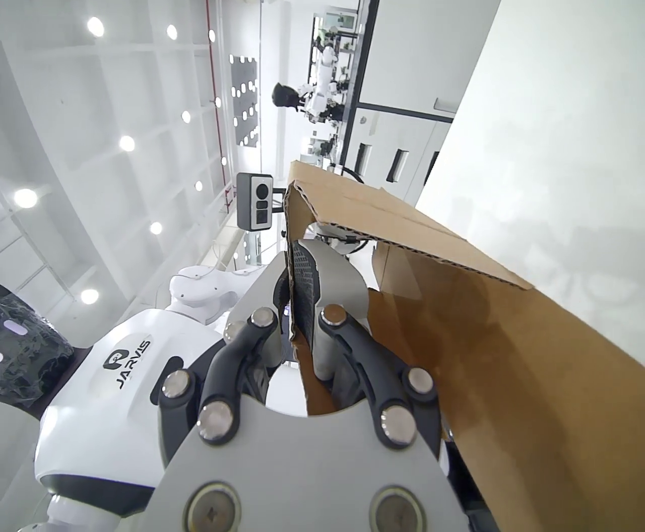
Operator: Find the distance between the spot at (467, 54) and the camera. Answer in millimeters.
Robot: Roughly 610 millimeters from the viewpoint.
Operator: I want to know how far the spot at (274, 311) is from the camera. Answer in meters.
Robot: The spot at (274, 311) sits about 0.093 meters away.
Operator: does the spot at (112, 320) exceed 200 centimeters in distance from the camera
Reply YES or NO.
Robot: YES.
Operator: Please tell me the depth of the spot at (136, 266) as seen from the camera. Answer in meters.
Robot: 4.512 meters or so.
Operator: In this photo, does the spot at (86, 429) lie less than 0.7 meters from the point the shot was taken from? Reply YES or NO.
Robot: YES.
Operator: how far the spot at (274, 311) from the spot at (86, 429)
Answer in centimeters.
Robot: Roughly 37.6 centimeters.
